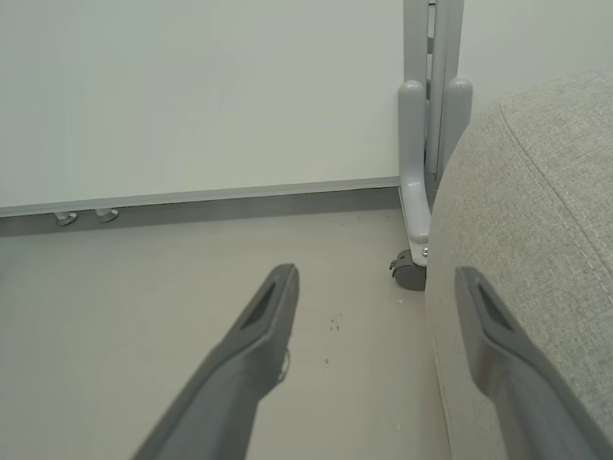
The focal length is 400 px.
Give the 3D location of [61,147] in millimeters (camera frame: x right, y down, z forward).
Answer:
(-387, -131, 680)

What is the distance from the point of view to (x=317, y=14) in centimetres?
52.0

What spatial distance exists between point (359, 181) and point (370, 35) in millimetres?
228

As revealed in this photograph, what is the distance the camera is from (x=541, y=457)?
56mm

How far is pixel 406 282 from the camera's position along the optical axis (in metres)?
0.55

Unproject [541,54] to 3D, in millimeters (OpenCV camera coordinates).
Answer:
(324, -243, 510)

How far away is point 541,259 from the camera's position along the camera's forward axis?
169mm

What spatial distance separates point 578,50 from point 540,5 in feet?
0.29

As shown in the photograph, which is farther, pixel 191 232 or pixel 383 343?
pixel 191 232

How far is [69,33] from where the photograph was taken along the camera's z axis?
0.57m

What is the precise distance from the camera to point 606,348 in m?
0.12

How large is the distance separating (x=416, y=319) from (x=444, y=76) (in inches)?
13.49

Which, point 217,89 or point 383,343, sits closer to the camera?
point 383,343

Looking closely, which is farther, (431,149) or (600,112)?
(431,149)

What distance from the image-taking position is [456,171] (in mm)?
287

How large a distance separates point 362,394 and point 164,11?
53.9 centimetres

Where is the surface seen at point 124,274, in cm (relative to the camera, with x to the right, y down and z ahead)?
(-29.9, 7.5, 69.4)

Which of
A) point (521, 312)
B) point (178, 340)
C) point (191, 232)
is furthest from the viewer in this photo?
point (191, 232)

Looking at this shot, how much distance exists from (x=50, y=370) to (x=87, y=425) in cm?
11.9

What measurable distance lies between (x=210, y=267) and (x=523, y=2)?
0.59 meters

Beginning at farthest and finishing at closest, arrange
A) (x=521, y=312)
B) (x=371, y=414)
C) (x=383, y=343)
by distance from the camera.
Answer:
(x=383, y=343)
(x=371, y=414)
(x=521, y=312)

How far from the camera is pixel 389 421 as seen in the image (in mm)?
417

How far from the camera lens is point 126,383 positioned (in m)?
0.53
